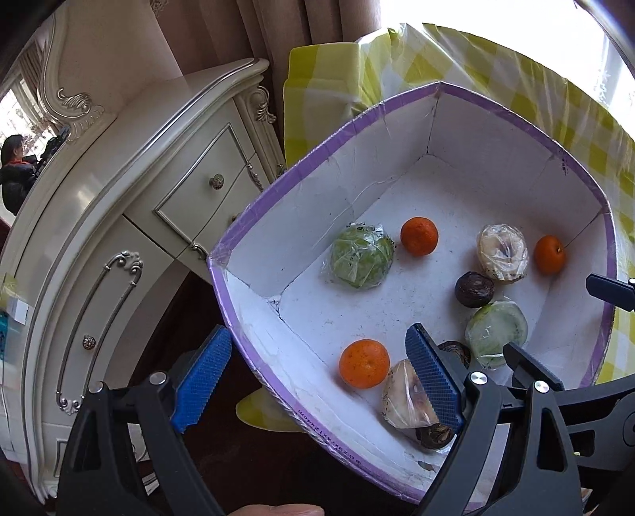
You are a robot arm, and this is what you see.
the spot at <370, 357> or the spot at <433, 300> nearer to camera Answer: the spot at <370, 357>
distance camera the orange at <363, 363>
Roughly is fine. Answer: about 7in
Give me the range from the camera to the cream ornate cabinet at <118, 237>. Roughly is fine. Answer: about 11in
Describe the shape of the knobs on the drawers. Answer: The knobs are small and round.
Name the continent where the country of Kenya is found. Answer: Kenya is in Africa.
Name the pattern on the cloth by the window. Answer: Checked, or gingham
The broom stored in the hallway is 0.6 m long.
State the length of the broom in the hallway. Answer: 0.6 m
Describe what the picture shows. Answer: A gripper with blue pads reaches over a white box with purple edges that holds oranges, plastic-wrapped items and dark round items, beside an ornate cream cabinet.
